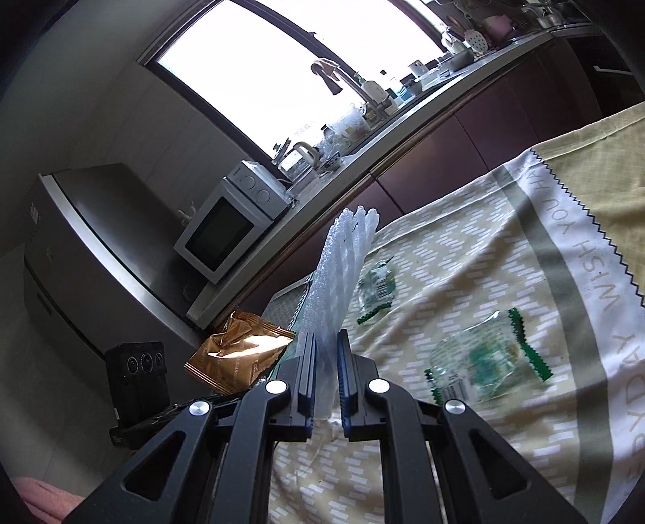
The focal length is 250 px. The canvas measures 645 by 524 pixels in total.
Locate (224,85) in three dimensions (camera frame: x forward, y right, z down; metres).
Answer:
(0.979, -0.552, -1.076)

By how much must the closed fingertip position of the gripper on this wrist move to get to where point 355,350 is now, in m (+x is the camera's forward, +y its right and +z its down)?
(0.123, 0.032, 0.038)

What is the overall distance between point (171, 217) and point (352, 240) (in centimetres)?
131.1

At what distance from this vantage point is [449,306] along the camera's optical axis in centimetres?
20.0

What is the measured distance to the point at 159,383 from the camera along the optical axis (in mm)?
204

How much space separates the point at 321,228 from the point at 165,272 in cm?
65.4

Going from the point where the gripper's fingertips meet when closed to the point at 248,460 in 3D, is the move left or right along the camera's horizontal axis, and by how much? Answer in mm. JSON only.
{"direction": "left", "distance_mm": 18}

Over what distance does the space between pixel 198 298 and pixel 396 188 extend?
2.630ft

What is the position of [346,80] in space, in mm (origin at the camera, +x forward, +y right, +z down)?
(885, 103, -936)

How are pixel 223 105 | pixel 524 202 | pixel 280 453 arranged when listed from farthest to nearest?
pixel 223 105 → pixel 280 453 → pixel 524 202

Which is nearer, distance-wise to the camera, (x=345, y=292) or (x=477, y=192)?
(x=345, y=292)

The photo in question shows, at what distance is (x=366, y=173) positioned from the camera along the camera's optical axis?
2.074ft

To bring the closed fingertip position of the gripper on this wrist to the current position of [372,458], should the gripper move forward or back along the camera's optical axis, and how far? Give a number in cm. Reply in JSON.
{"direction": "forward", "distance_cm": 2.2}

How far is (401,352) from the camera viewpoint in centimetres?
21.0

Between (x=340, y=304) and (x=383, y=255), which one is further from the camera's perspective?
(x=383, y=255)

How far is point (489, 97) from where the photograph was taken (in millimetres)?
509

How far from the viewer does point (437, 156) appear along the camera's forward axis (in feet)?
1.983

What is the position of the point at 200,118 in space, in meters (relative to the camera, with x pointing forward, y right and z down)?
(0.962, -0.635, -0.830)

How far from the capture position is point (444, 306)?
8.03 inches

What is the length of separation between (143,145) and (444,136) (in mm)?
1443

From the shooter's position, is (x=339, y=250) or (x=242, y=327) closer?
(x=339, y=250)

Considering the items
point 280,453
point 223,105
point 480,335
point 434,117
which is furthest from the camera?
point 223,105

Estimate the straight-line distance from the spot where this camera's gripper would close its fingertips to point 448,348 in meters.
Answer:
0.109

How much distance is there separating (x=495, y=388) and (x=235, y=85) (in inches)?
61.05

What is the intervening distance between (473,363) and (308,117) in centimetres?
132.5

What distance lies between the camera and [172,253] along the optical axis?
947 mm

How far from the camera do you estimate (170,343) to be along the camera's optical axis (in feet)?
2.377
